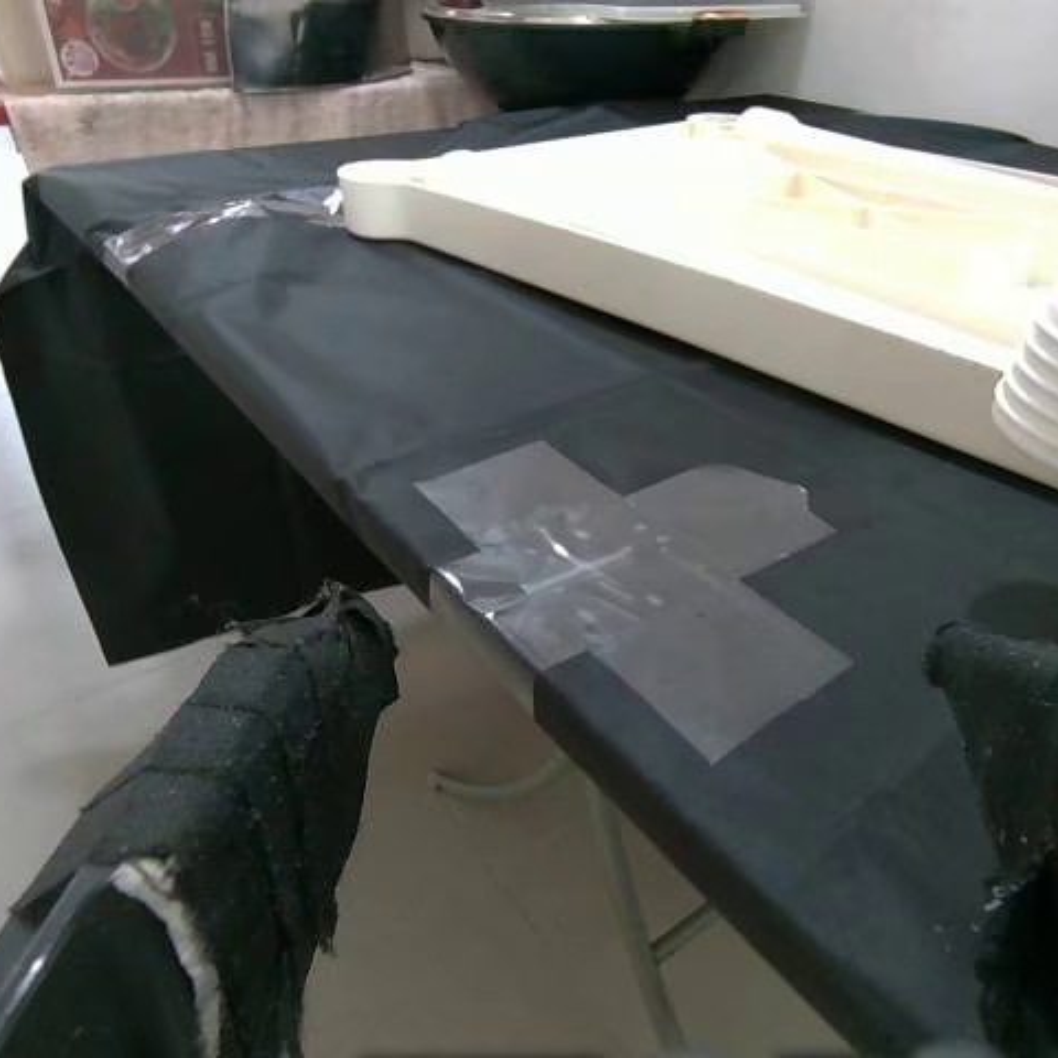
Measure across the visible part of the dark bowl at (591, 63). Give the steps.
Real span ≈ 26.2 cm
Edges: (448, 57), (702, 68)
Apparent span = √((702 - 448)² + (68 - 57)²) = 254 px
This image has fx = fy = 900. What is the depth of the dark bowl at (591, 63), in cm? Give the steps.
Distance = focal length · real span / apparent span = 900 · 26.2 / 254 = 92.8 cm
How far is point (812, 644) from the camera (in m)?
0.236
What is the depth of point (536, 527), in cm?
27.9
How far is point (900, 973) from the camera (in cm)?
16.1
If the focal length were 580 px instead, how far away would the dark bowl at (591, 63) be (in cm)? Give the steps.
Distance = focal length · real span / apparent span = 580 · 26.2 / 254 = 59.8 cm
